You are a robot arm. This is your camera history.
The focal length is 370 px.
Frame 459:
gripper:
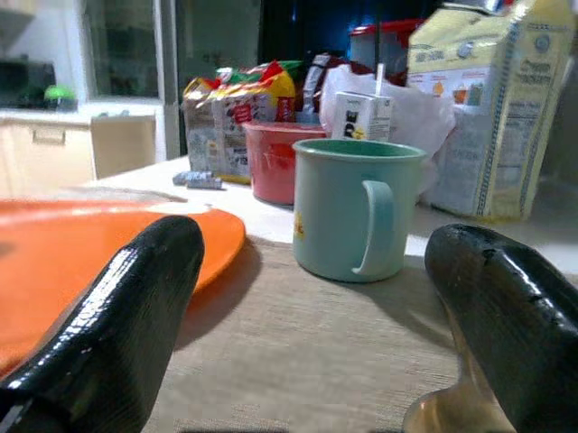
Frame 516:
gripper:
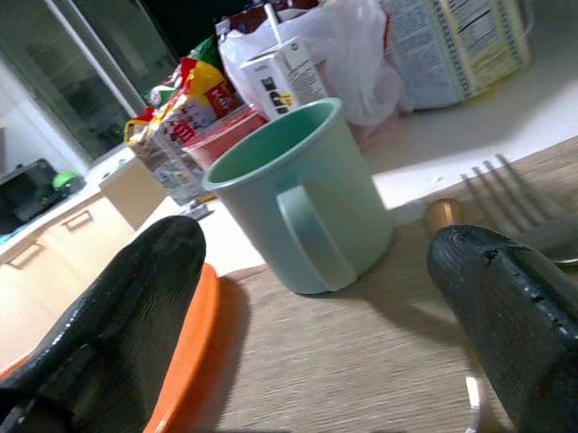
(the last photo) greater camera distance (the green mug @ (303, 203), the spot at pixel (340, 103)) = spot at pixel (340, 103)
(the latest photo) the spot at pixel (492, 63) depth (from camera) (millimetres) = 291
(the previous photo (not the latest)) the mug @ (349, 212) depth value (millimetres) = 210
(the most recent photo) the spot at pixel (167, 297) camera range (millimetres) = 77
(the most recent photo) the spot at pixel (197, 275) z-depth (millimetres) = 96
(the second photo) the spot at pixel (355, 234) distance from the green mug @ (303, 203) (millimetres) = 45
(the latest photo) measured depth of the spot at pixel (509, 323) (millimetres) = 70
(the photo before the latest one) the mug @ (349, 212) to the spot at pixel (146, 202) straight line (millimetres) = 237
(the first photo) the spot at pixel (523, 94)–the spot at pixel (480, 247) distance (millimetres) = 330
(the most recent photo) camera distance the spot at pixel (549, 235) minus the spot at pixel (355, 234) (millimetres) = -32
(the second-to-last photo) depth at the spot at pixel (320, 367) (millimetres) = 153
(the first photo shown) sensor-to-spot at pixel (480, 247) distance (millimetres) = 79
